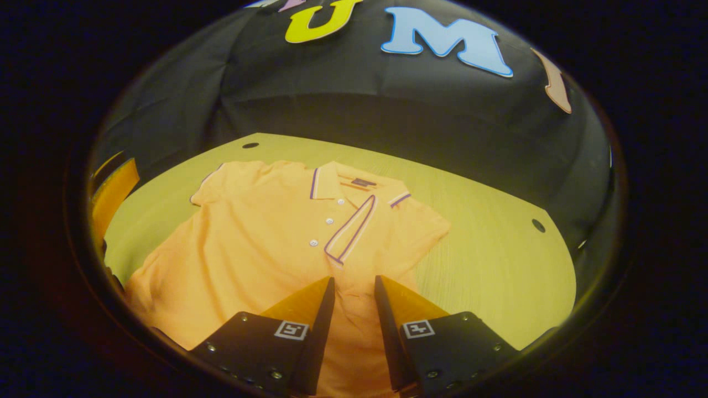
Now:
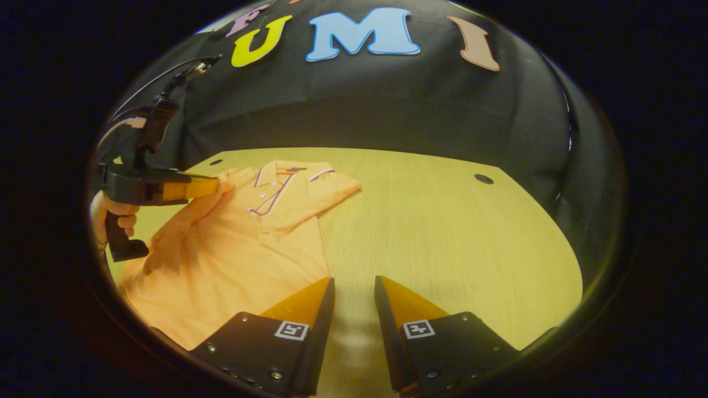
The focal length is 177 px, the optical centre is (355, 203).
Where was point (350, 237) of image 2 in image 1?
[445, 299]
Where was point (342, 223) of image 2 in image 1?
[435, 280]
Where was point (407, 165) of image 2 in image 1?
[479, 197]
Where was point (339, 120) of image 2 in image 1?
[412, 127]
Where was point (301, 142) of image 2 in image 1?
[359, 142]
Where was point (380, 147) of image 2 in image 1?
[448, 167]
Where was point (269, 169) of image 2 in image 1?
[328, 174]
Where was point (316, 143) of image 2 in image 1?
[377, 147]
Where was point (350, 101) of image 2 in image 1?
[429, 108]
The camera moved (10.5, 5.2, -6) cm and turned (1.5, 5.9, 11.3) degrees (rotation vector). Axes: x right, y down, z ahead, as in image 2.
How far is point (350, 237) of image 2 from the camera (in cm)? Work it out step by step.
In image 1: (445, 299)
Lens distortion: too large to triangulate
Depth by eye ≈ 20.8 cm
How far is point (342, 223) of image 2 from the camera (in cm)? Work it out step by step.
In image 1: (435, 280)
Lens distortion: too large to triangulate
Depth by eye ≈ 22.9 cm
